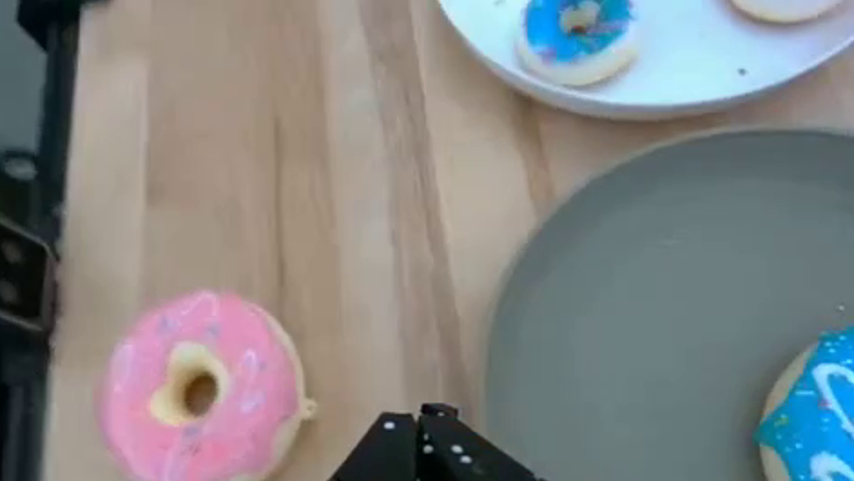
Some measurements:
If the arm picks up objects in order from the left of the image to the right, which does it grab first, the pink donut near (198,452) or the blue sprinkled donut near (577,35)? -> the pink donut
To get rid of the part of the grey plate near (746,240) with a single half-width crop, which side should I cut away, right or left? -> right
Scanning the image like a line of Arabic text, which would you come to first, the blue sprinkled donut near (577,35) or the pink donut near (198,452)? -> the blue sprinkled donut
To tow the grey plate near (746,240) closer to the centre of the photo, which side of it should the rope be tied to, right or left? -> left
